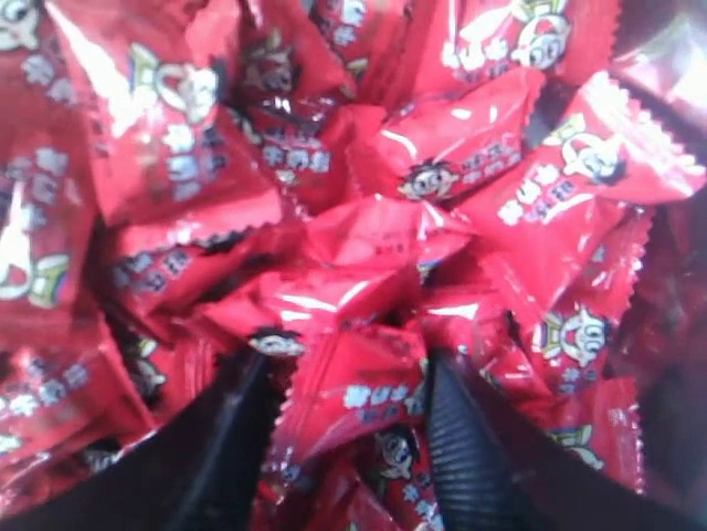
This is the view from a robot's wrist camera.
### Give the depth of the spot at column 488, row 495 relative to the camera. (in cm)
Roughly 7.6cm from the viewpoint.

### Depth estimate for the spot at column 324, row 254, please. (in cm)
I'd say 10.2cm.

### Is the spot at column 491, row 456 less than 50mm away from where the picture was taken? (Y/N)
N

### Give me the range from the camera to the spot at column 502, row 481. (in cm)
I'd say 7.1cm.

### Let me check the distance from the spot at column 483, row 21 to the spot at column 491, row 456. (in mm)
About 75mm, straight-line.

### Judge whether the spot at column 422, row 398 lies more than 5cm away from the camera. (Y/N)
Y

